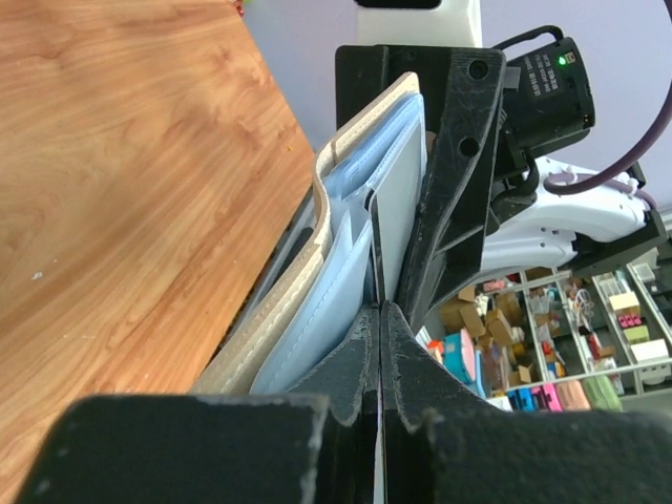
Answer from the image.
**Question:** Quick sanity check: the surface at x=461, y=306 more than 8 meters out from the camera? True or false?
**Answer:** false

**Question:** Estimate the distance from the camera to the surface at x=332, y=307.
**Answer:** around 0.11 meters

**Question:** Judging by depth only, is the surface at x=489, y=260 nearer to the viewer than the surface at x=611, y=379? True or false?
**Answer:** true

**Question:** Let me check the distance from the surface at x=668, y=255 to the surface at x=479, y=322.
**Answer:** around 2.14 meters

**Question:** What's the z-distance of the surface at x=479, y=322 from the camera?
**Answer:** around 4.34 meters

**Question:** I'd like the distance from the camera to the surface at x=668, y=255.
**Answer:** around 4.34 meters

